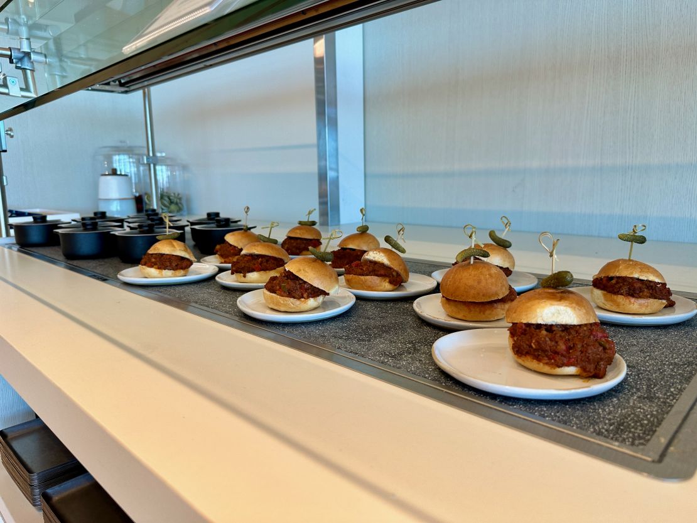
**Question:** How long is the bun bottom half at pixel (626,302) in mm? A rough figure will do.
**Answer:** 75

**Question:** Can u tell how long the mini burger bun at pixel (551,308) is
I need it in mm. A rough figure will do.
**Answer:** 72

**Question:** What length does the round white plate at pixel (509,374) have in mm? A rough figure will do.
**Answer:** 150

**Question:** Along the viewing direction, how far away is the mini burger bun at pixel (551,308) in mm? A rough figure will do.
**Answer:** 511

